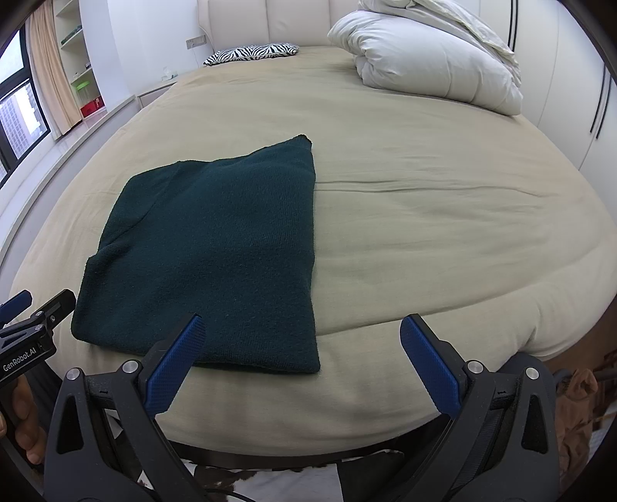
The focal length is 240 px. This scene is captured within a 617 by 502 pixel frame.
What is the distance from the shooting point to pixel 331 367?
165 millimetres

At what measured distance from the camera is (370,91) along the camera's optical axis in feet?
1.729

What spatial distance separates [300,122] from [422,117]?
276 mm

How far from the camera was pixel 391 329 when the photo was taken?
0.180m

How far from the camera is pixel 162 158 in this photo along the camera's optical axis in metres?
0.363

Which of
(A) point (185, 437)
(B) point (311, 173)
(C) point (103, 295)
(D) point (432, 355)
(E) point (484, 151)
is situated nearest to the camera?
(D) point (432, 355)

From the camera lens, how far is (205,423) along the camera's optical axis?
0.137m

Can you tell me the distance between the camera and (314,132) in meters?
0.378

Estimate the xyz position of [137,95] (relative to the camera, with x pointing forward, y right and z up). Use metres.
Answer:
(1.287, -1.319, 1.230)

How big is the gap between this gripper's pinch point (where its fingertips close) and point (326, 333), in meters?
0.065

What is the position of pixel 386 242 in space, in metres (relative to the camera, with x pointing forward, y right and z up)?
(0.233, 0.086, 0.006)

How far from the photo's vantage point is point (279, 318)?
179mm

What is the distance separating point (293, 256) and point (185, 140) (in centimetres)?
36.0

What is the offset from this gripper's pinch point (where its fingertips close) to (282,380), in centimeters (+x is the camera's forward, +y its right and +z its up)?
(3.1, -1.5, -6.3)

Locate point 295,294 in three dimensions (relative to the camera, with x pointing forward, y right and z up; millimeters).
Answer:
(190, -4, -37)

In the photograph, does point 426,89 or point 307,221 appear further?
point 426,89

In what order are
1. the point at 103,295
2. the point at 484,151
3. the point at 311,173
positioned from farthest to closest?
the point at 484,151 → the point at 311,173 → the point at 103,295

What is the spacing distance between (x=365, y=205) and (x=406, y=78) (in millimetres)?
501

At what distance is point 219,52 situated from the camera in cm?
109.3

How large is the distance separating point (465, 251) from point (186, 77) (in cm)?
140.3

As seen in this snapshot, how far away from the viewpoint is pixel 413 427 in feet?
0.433

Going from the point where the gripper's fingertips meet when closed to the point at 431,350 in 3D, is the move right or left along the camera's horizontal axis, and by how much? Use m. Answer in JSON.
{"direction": "right", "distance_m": 0.048}

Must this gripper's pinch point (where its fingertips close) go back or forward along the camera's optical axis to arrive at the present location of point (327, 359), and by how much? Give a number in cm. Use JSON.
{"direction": "forward", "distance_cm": 4.0}

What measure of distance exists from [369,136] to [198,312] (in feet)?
1.210

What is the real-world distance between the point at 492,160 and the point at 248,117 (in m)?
0.506

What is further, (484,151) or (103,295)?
(484,151)

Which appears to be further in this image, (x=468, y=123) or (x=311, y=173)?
(x=468, y=123)
